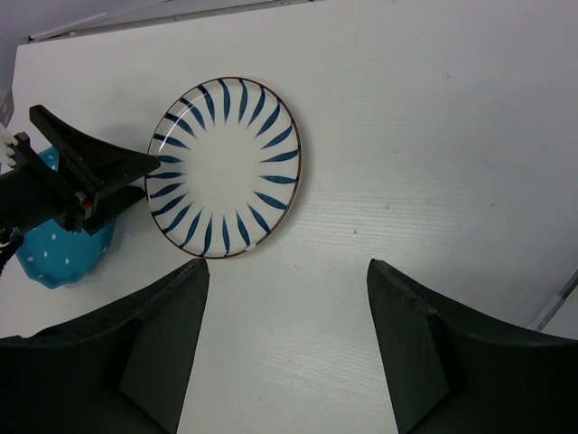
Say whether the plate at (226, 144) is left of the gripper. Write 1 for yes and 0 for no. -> 1
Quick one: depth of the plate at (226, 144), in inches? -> 15.8
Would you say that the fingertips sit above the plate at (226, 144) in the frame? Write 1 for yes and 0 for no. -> 0
